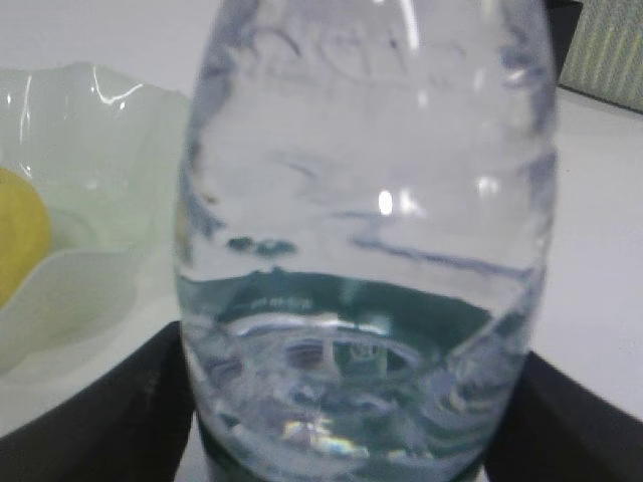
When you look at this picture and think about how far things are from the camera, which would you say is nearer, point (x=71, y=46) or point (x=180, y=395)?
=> point (x=180, y=395)
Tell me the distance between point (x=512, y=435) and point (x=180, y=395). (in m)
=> approximately 0.068 meters
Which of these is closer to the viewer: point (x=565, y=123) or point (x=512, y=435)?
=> point (x=512, y=435)
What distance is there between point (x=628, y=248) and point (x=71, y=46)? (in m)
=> approximately 0.485 meters
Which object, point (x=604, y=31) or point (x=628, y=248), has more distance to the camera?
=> point (x=604, y=31)
